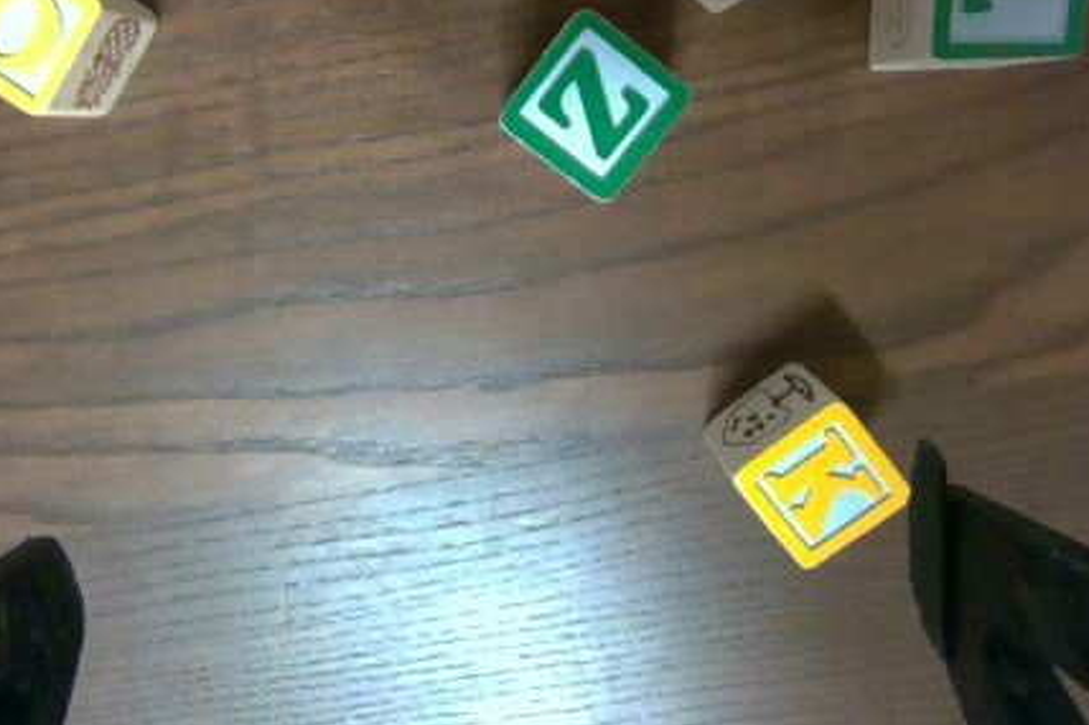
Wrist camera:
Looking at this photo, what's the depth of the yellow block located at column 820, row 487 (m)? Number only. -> 0.185
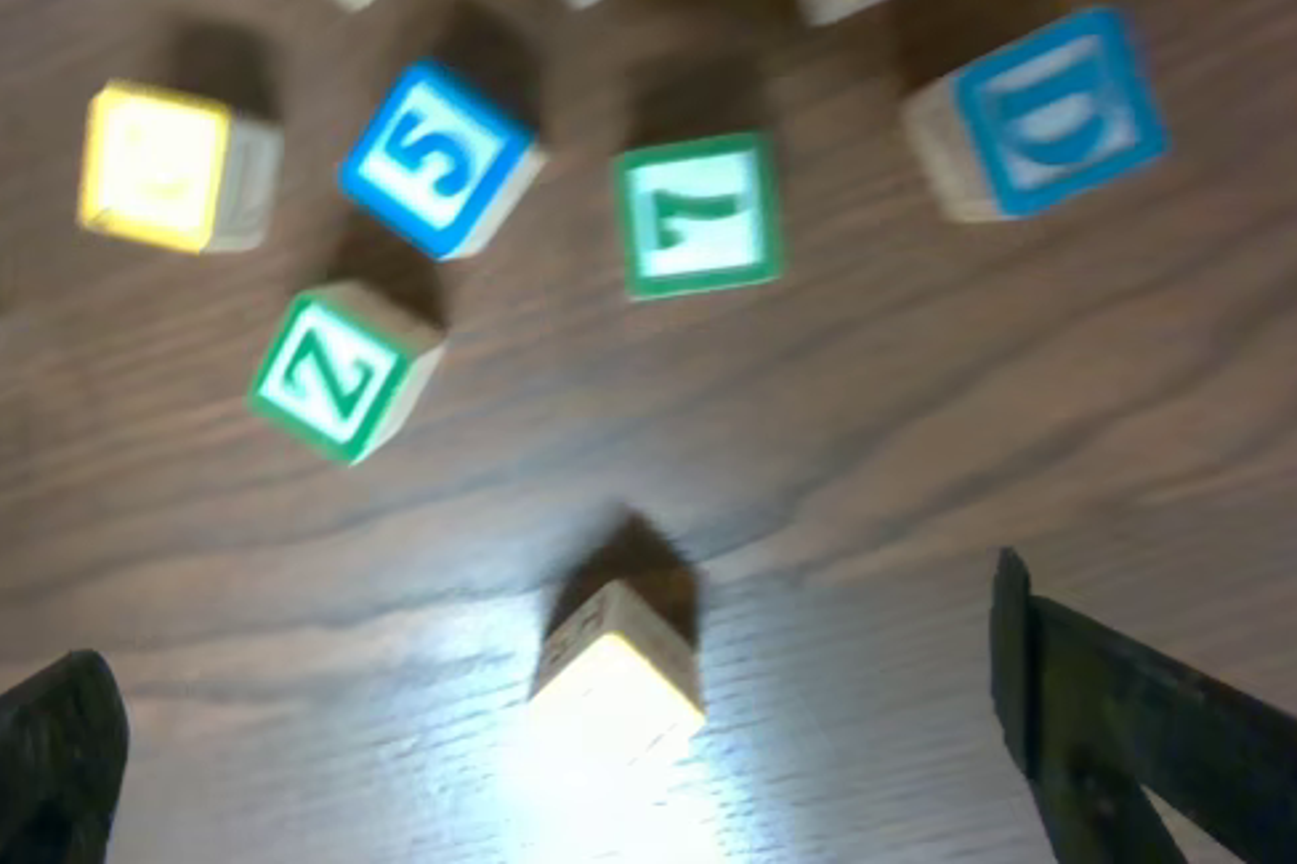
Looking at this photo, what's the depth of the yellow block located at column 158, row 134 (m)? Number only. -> 0.187
